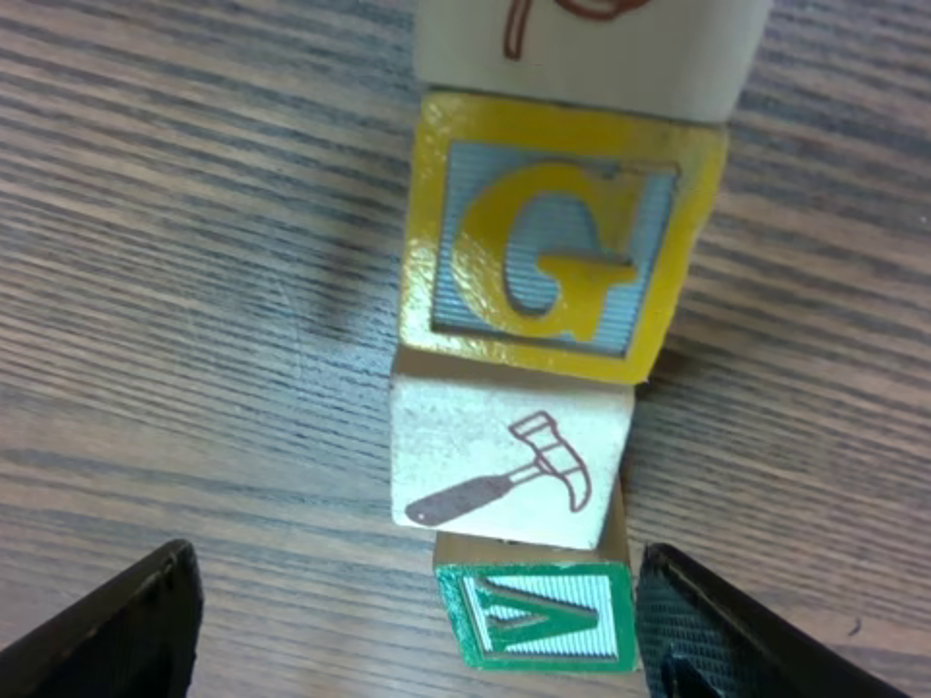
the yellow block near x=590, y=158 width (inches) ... 1.1
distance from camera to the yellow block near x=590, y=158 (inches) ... 2.3
